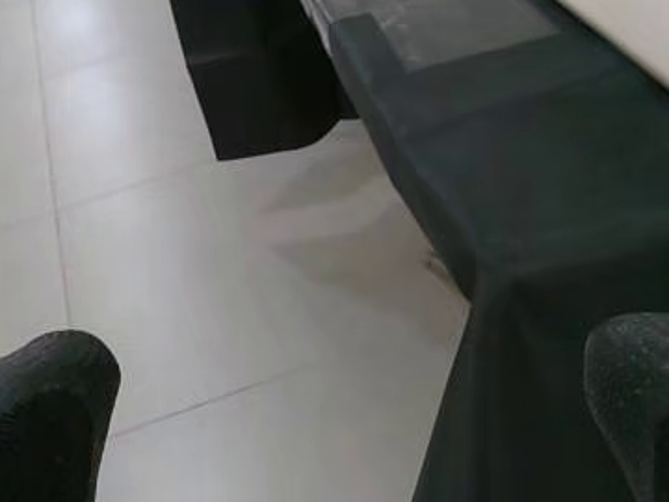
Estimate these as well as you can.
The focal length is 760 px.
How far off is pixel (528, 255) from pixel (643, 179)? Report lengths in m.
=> That's roughly 0.05m.
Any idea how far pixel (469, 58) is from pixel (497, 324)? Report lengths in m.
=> I get 0.12m.
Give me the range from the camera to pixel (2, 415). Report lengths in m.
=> It's about 0.08m away.
